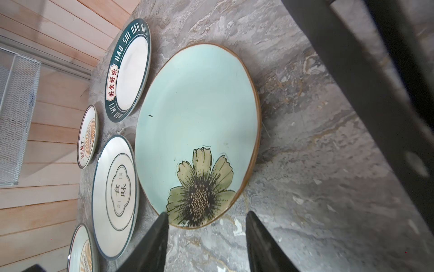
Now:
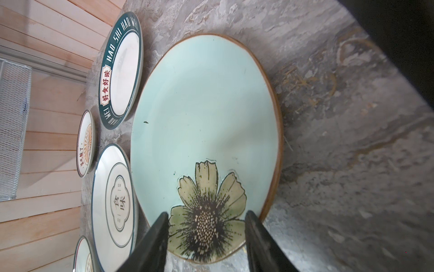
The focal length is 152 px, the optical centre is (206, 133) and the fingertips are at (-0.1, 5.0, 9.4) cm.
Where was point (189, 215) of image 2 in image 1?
[186, 193]
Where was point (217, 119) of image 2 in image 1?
[213, 113]
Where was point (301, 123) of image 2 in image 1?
[277, 116]
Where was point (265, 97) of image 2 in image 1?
[250, 97]
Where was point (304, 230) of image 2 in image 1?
[276, 198]
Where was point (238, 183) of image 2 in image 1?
[227, 163]
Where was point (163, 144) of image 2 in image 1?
[166, 134]
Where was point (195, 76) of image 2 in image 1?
[196, 77]
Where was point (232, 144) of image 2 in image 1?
[224, 133]
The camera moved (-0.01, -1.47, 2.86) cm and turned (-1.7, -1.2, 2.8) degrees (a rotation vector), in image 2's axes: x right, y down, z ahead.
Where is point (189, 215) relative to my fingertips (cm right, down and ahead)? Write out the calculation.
Same point in image 1: (186, 193)
Lens distortion: small
Corrected for the turn = (186, 193) rotated by (1.7, 1.2, -2.8) degrees = (192, 189)
Disparity in y = 189 - 215 = -26 px
Pixels from centre = 189 - 133 = 56 px
Depth = (focal length · move down - pixels from centre · move ahead) / disparity = (152 · (-1.47) - 56 · 2.86) / (-26) = (-223.44 - 160.16) / (-26) = -383.6 / (-26) = 14.8 cm
Right of the camera ≈ -1.6 cm
Down from the camera ≈ 7.5 cm
Offset = (right, down, depth) - fingertips = (-1.6, 7.5, 14.8) - (-0.1, 5.0, 9.4) = (-1.5, 2.5, 5.4) cm
Would closing now pinch that exact spot? no
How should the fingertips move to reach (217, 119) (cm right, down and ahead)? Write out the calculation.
Same point in image 1: (213, 113)
Lens distortion: small
Corrected for the turn = (213, 113) rotated by (1.7, 1.2, -2.8) degrees = (215, 108)
Disparity in y = 108 - 119 = -11 px
Pixels from centre = 108 - 133 = -25 px
Depth = (focal length · move down - pixels from centre · move ahead) / disparity = (152 · (-1.47) - (-25) · 2.86) / (-11) = (-223.44 - (-71.5)) / (-11) = -151.94 / (-11) = 13.8 cm
Right of the camera = (x - centre x) · depth / focal length = (217 - 206) · 13.8 / 152 = 1.0 cm
Down from the camera = (y - centre y) · depth / focal length = (119 - 133) · 13.8 / 152 = -1.3 cm
Offset = (right, down, depth) - fingertips = (1.0, -1.3, 13.8) - (-0.1, 5.0, 9.4) = (1.1, -6.3, 4.4) cm
Would closing now pinch that exact spot? no
